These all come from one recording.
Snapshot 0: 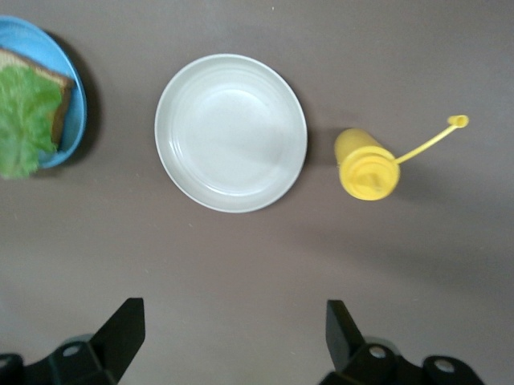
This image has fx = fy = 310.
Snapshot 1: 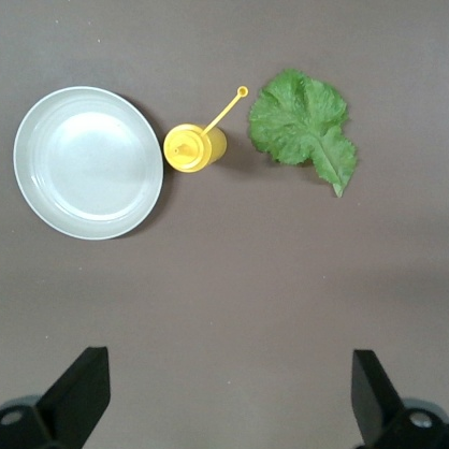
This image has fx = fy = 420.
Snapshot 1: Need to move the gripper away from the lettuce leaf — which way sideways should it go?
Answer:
Left.
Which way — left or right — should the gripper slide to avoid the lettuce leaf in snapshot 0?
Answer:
Right.
